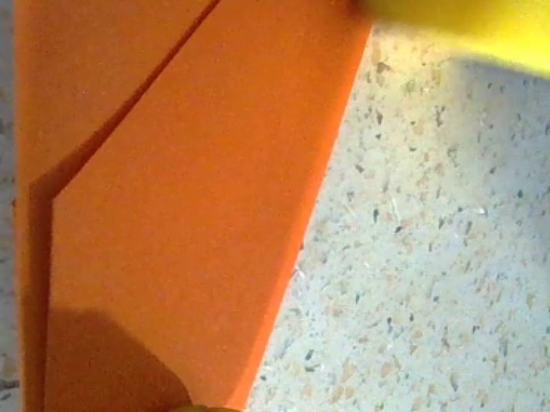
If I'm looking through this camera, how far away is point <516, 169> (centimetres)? Depth: 16.0 cm.
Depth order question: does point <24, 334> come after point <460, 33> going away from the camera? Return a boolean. false
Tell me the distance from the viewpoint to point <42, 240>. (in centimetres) The depth is 6.7 cm.
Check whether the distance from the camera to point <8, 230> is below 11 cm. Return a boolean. true
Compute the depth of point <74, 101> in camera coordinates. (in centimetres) About 6.7 cm.
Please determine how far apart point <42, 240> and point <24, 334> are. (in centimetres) ~1.3 cm
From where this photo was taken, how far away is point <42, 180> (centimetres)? Estimated at 6.6 cm.
